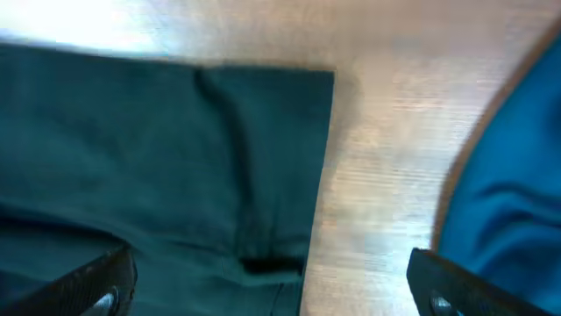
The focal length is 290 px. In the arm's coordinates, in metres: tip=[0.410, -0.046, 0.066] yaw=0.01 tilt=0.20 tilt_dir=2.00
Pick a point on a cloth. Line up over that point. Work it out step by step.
Cloth: pixel (162, 153)
Spot straight below the gripper: (288, 184)
Gap right in the image ≈ -0.078 m
Gap up in the image ≈ 0.016 m
Image right, in the arm's axes = (cos(yaw), sin(yaw)) = (cos(0.01), sin(0.01)) = (1.000, 0.010)
Image up, in the arm's axes = (-sin(yaw), cos(yaw)) = (-0.010, 1.000)
Move = gap right × image right + gap up × image up = -0.078 × (1.000, 0.010) + 0.016 × (-0.010, 1.000) = (-0.078, 0.015) m
Goal = tip + move = (0.410, -0.046) + (-0.078, 0.015) = (0.332, -0.031) m
Distance to move = √((-0.078)² + 0.015²) = 0.079 m
Lined up before the move (within 0.02 m)? 0.079 ≥ 0.02, so no
